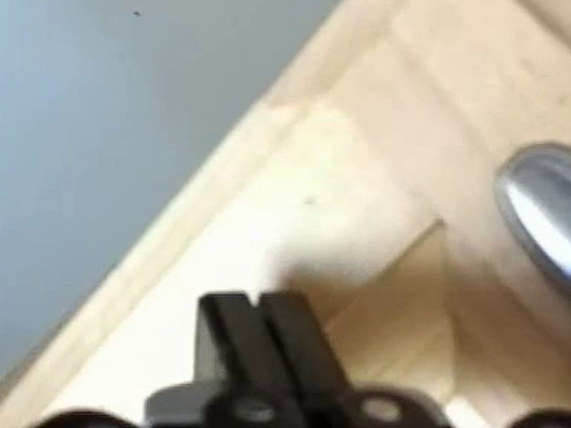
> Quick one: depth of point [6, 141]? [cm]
Point [6, 141] sits about 65.4 centimeters away.
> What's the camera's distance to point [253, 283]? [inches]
Close to 7.6 inches.
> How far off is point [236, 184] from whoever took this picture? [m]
Looks like 0.195 meters.
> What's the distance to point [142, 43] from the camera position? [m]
It's about 0.628 meters away.
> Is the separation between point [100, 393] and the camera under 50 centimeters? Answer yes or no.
Yes
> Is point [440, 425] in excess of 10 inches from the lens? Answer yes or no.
No
